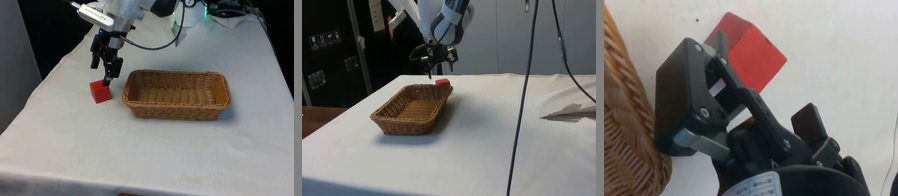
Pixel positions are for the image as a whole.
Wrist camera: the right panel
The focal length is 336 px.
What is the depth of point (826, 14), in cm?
33.5
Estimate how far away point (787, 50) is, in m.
0.34
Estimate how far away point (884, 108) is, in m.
0.43
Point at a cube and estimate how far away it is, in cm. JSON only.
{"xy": [751, 53], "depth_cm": 27.3}
